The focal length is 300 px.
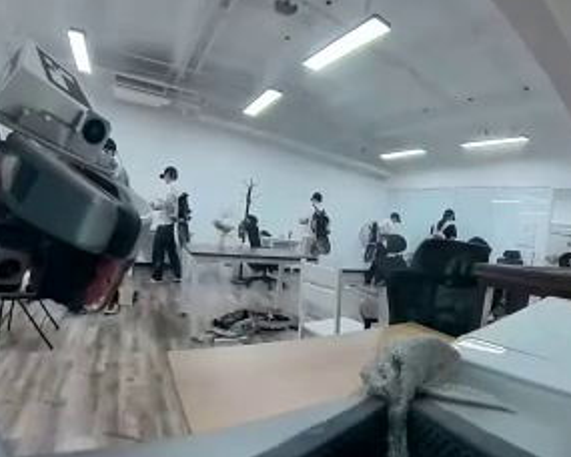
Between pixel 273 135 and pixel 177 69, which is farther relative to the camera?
pixel 273 135

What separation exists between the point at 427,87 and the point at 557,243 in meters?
3.47

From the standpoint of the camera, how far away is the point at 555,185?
369.5cm

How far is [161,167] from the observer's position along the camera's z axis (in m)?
5.86

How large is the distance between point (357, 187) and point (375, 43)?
3.32m

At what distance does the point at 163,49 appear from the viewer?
4.70 meters

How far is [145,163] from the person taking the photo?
577.0 cm

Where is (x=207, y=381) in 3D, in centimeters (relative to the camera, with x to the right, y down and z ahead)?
(-16.4, 28.6, 57.8)

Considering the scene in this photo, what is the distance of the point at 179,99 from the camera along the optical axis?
553.8 centimetres

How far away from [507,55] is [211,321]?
470.6cm

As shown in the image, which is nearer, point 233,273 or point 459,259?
point 459,259

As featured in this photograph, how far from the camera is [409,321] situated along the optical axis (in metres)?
1.19

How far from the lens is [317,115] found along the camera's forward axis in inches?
253.38

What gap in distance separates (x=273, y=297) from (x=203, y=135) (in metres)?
3.44

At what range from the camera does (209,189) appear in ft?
20.09

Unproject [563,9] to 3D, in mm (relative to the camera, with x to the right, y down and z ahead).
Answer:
(1241, -1178, 909)

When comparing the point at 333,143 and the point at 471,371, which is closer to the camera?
the point at 471,371

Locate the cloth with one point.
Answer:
(403,383)
